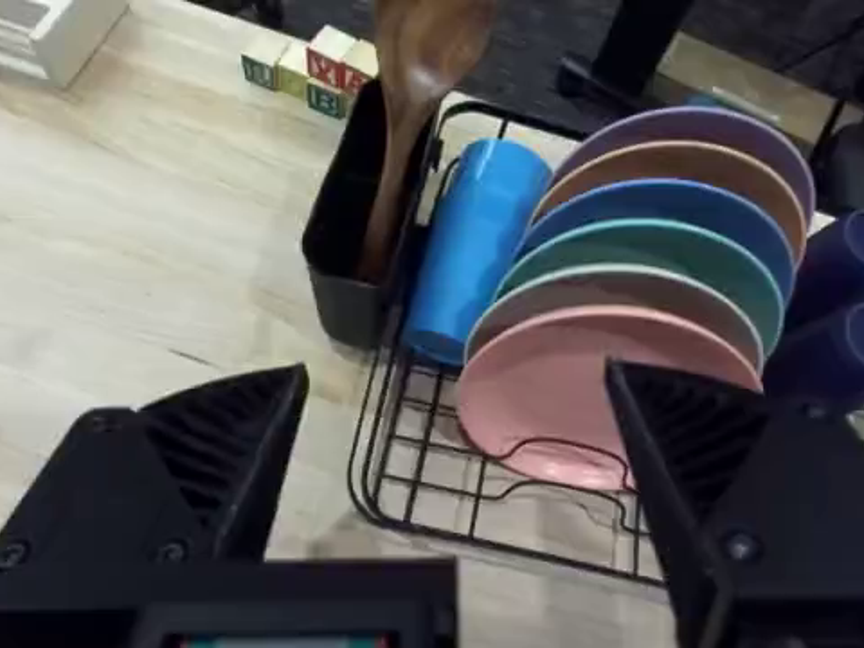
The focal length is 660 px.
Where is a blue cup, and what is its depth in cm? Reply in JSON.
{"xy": [467, 243], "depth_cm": 43.1}
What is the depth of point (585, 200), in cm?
37.6
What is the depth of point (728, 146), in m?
0.387
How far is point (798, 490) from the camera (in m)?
0.131
